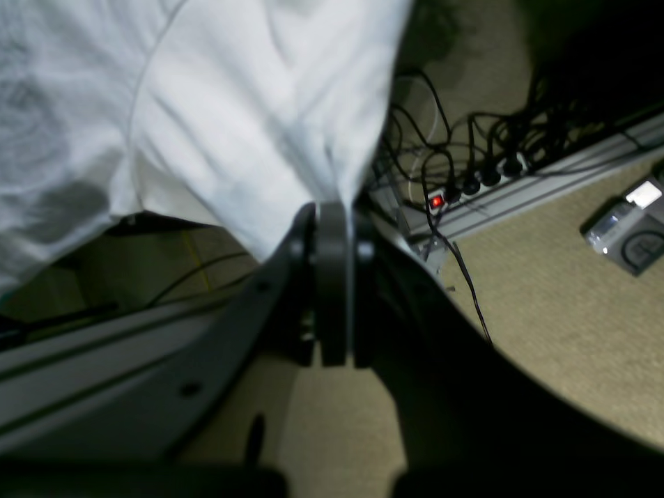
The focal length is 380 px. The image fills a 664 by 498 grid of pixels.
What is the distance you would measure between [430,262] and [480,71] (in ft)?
1.34

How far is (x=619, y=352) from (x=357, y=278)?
0.85 m

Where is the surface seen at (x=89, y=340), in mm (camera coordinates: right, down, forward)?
(-172, 65, 275)

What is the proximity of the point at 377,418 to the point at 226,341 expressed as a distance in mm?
1114

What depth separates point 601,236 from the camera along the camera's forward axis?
2.214 feet

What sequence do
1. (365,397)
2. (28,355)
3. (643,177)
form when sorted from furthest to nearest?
1. (365,397)
2. (643,177)
3. (28,355)

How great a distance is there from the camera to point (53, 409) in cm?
24.3

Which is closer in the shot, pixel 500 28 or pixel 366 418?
pixel 500 28

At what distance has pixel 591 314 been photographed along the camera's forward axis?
0.73m

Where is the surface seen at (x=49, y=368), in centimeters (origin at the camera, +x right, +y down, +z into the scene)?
(-18.4, 7.8, 25.2)

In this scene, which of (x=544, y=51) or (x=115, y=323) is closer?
(x=115, y=323)

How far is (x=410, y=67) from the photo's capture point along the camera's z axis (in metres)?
0.85

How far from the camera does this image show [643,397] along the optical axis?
70.4 cm

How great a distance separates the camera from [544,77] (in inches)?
28.34

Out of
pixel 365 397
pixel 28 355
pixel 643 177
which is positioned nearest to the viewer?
pixel 28 355

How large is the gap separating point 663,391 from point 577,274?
0.26m

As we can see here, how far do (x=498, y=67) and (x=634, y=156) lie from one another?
0.30m

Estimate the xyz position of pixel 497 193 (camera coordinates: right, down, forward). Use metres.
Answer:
(0.326, -0.109, 0.740)

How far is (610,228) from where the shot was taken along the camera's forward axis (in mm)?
668

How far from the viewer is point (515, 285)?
2.610 ft

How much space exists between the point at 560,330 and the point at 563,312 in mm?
39

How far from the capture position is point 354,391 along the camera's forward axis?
3.597 ft

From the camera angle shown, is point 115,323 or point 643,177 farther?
point 643,177
